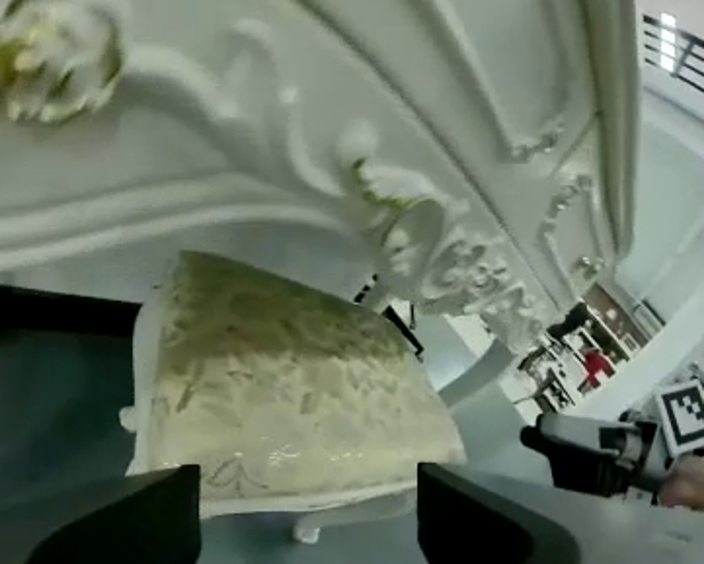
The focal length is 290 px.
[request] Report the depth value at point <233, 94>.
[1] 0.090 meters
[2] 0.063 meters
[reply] 2
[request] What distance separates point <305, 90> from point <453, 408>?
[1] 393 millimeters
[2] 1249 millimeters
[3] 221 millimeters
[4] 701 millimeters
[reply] 4
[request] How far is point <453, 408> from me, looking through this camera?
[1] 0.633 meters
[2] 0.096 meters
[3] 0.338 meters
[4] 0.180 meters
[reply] 1
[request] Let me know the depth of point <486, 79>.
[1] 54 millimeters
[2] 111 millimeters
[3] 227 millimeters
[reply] 2
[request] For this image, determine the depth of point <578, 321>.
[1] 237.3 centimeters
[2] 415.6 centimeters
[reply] 2
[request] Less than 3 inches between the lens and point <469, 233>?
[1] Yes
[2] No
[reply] 2
